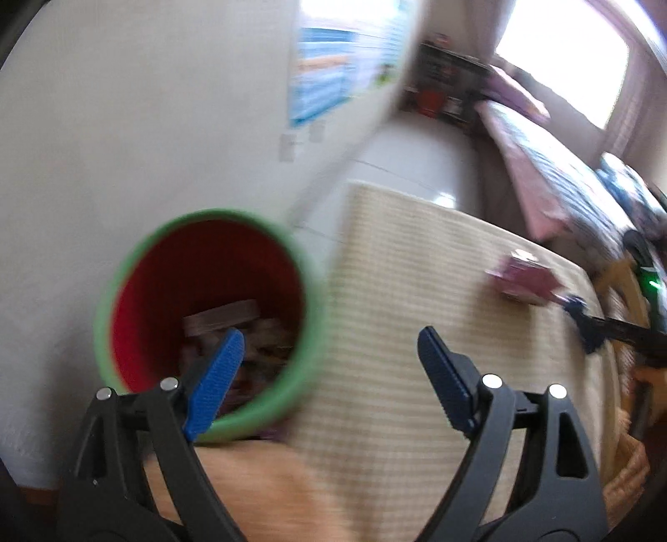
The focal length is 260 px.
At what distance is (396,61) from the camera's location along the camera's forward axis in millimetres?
1223

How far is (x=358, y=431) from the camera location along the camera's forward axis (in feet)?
0.63

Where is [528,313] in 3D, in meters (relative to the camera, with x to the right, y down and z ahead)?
(0.294, 0.076, 0.295)

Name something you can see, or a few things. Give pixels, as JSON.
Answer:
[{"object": "orange fuzzy cushion", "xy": [250, 480]}]

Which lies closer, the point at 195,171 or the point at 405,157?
the point at 195,171

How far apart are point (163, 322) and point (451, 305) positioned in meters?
0.39

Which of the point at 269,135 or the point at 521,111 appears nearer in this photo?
the point at 269,135

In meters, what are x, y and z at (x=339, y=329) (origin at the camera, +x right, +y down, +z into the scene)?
(0.008, 0.067, 0.253)

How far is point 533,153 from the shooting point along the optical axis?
72.0cm

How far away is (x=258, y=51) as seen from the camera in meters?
0.35

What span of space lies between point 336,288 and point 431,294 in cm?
11.7

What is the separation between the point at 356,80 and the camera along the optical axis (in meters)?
0.85

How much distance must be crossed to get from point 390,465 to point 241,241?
302 millimetres

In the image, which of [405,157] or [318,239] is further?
[405,157]

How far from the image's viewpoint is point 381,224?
0.35 meters

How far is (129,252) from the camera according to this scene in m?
0.31

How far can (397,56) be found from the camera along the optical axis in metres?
1.19
